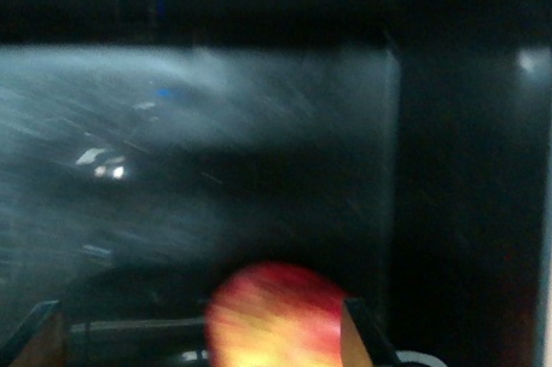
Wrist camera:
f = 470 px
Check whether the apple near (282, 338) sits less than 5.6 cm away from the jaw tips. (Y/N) Y
